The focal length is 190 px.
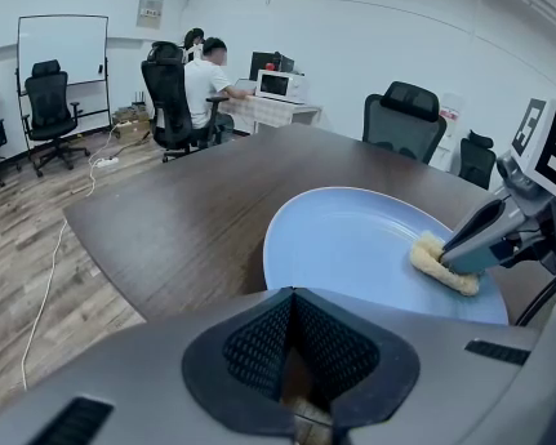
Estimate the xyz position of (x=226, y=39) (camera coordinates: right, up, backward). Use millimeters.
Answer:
(-902, 2935, -2306)

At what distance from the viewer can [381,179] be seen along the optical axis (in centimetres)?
40.2

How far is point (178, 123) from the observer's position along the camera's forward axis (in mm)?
1365

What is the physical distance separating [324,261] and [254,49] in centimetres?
335.5

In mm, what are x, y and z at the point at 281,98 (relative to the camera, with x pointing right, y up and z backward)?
(25, 1157, -1599)

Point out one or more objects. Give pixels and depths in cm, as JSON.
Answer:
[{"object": "sponge", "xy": [436, 271], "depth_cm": 17.1}, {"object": "plate", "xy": [354, 245], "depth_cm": 21.7}]

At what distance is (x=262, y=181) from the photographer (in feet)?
1.020

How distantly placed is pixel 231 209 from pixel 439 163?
2.624 metres

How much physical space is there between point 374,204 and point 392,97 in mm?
1111

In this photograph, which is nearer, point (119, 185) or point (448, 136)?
point (119, 185)

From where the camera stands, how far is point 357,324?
71mm

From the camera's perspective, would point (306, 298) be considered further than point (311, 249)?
No

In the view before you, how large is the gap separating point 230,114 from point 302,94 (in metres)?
0.791

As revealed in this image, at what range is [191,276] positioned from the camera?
6.41 inches

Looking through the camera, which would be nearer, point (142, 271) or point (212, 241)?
point (142, 271)

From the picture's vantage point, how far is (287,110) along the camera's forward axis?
1.537 metres

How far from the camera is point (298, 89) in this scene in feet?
4.988

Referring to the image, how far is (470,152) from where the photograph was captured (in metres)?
1.558
